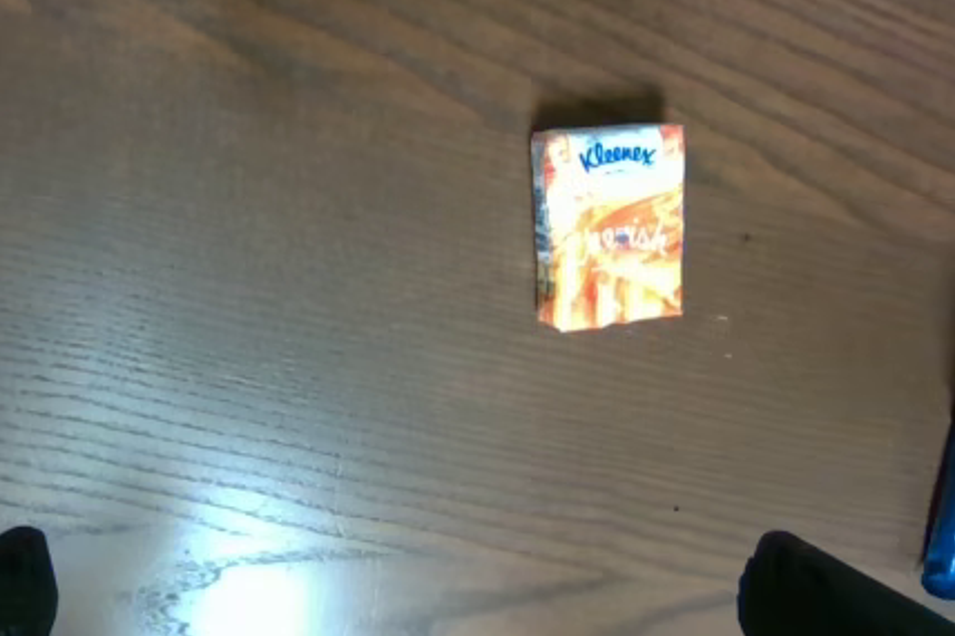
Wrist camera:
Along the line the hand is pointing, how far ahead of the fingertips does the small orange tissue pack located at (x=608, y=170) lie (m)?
0.187 meters
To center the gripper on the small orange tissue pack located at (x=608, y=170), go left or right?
Right
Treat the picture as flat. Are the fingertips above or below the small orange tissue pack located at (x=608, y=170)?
Below
